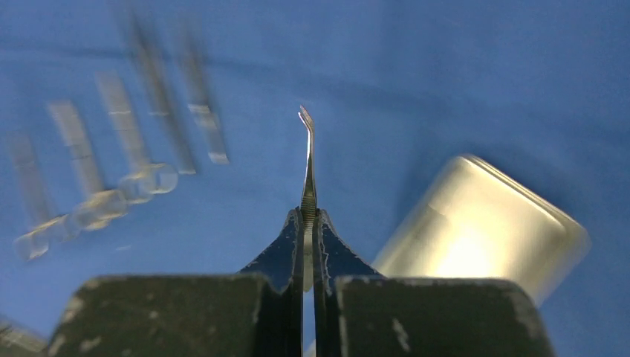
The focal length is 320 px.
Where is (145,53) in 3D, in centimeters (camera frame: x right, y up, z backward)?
(-16.3, 12.2, -30.9)

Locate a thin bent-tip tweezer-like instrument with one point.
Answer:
(307, 161)

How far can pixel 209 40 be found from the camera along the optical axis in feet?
0.948

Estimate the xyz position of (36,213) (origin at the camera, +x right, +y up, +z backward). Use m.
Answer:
(-0.305, -0.037, -0.350)

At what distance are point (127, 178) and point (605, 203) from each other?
1.285ft

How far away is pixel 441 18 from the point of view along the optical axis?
23.6 centimetres

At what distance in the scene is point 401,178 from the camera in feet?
0.803

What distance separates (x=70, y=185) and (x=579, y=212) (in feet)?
1.485

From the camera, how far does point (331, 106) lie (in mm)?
258

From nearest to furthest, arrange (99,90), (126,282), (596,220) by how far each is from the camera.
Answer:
(126,282) → (596,220) → (99,90)

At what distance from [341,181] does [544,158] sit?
14.3 cm

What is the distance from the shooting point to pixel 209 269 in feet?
0.956

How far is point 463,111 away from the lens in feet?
0.762

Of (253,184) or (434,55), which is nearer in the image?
(434,55)

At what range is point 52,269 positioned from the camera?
0.344 meters

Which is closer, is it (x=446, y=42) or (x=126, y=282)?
(x=126, y=282)

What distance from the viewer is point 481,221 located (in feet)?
0.755
